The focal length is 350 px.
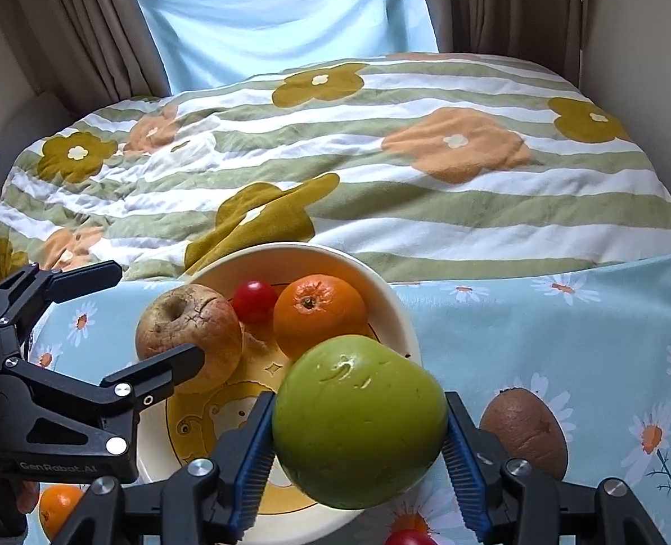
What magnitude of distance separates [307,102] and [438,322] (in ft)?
2.542

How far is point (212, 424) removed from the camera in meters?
0.207

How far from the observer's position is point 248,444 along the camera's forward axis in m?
0.085

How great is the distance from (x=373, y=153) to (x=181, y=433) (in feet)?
1.939

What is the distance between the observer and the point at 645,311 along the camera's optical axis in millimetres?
188

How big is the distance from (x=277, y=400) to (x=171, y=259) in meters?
0.593

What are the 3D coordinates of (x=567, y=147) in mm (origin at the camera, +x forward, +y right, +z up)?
(559, 466, 274)

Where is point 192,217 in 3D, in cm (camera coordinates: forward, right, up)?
(66.6, -29.5, 11.8)

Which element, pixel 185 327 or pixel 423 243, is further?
pixel 423 243

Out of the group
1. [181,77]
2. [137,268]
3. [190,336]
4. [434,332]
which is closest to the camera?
[190,336]

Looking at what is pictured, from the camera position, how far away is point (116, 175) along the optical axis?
886 millimetres

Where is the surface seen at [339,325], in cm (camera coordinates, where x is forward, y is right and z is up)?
(19.0, 0.2, -2.9)

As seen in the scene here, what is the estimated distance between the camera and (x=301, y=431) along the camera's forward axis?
0.088m

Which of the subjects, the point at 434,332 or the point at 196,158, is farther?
the point at 196,158

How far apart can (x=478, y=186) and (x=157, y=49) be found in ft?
4.684

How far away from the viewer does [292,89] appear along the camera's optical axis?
2.879 ft

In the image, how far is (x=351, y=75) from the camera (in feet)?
2.787

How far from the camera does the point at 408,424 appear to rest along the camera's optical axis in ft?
0.273

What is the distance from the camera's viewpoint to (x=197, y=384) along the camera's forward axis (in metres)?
0.188

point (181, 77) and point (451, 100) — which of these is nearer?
point (451, 100)

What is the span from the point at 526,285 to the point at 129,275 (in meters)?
0.687

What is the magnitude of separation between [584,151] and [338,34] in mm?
1029

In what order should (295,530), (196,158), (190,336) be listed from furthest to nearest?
(196,158) → (190,336) → (295,530)
